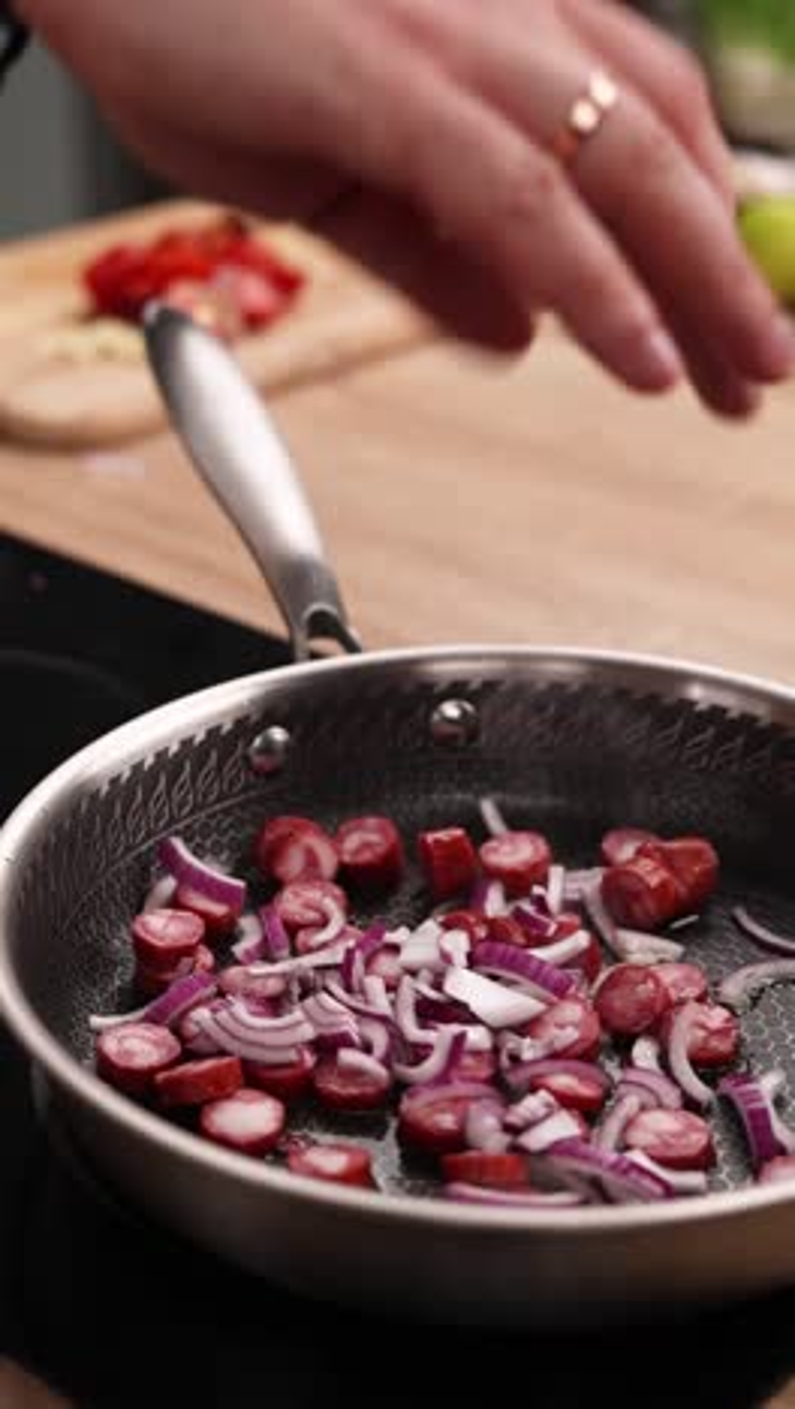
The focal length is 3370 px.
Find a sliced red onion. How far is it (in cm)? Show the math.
Position in the image: (513, 1196)
Endpoints: (447, 1193), (582, 1202)
Apparent span = √((582 - 447)² + (1202 - 1193)²) = 135 px
Actual span ≈ 3.8 cm
Distance = focal length × actual span / apparent span = 3370 × 3.8 / 135 = 94.9 cm
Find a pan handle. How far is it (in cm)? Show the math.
Position in the image: (248, 474)
Endpoints: (161, 305), (344, 648)
Apparent span = √((344 - 161)² + (648 - 305)²) = 389 px
Actual span ≈ 14.5 cm
Distance = focal length × actual span / apparent span = 3370 × 14.5 / 389 = 125.6 cm
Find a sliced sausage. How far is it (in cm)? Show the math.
Position in the image: (486, 1169)
Endpoints: (444, 1166), (528, 1175)
Apparent span = √((528 - 444)² + (1175 - 1166)²) = 84 px
Actual span ≈ 2.4 cm
Distance = focal length × actual span / apparent span = 3370 × 2.4 / 84 = 96.3 cm
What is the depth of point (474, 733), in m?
1.17
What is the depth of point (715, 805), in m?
1.15
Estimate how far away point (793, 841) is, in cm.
113.1
